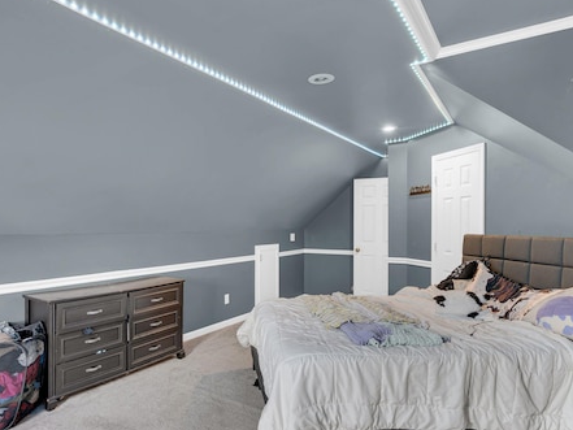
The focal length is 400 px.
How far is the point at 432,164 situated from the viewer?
5110 millimetres

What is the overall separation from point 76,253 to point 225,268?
2034 millimetres

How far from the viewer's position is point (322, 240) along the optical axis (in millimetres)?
6734

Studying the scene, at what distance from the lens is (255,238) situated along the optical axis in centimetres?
556

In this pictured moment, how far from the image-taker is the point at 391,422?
6.84 ft

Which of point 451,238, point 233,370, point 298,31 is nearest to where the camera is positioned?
point 298,31

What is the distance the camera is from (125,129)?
8.73 feet

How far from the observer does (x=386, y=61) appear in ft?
9.35

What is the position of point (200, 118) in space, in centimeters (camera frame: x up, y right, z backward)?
(73, -66, -301)

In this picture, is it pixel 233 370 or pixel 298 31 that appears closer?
pixel 298 31

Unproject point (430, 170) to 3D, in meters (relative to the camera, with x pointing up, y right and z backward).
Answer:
(0.53, 1.74, -5.15)

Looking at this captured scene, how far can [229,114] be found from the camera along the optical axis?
3.17 m

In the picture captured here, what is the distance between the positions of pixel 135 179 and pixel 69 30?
1.46 m

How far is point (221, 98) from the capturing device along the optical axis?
2.93 meters

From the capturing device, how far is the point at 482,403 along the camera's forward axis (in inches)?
86.8

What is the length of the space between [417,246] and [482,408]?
3.27m

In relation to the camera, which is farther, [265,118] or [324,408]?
[265,118]

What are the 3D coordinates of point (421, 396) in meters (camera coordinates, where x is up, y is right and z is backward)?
(-0.97, 0.71, -2.15)

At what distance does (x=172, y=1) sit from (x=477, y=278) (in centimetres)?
322

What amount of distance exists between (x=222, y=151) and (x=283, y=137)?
2.35ft

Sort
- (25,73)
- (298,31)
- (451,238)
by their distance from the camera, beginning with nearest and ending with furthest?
(25,73) → (298,31) → (451,238)

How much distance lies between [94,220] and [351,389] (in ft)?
8.19

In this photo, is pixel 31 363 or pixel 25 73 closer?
pixel 25 73
